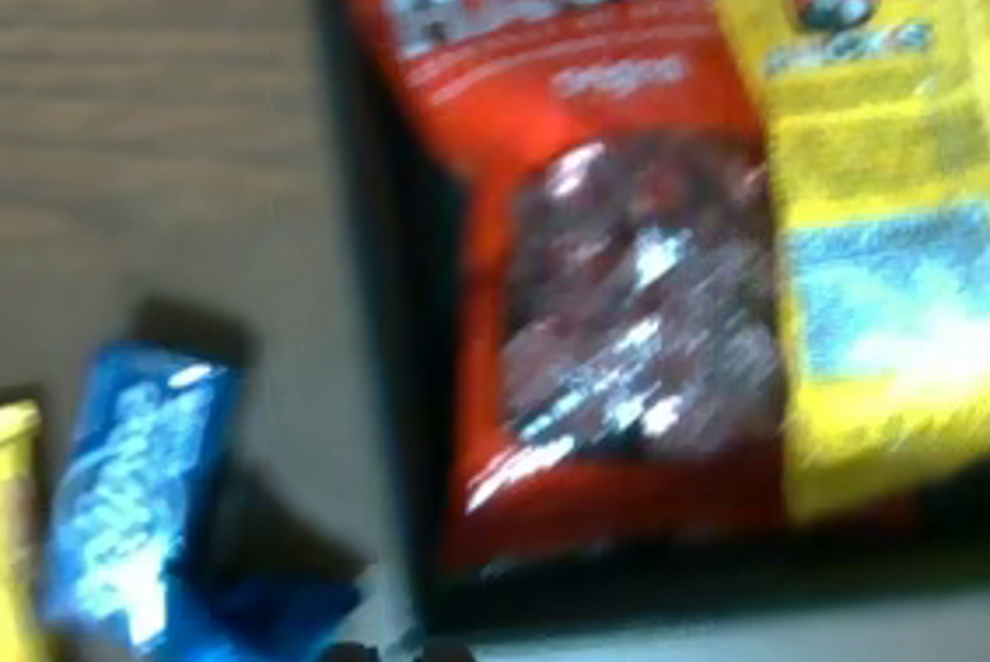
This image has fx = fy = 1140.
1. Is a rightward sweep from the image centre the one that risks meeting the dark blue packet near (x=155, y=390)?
no
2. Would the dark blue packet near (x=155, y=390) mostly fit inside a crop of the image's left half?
yes
